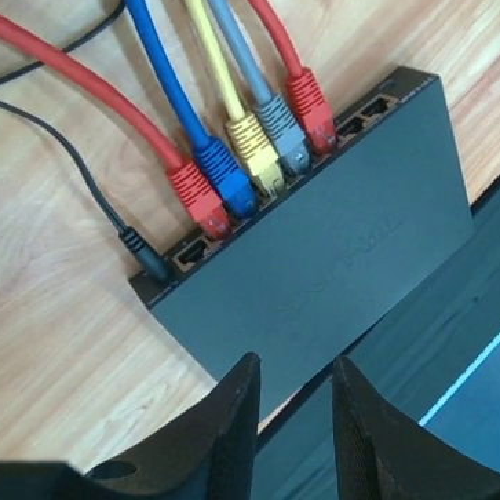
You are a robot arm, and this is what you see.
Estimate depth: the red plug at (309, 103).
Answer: Approximately 8.4 in.
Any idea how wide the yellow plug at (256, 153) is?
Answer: 0.6 in
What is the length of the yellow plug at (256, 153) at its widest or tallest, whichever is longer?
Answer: Best guess, 1.3 in.
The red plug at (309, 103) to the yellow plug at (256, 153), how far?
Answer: About 1.1 in, straight-line.
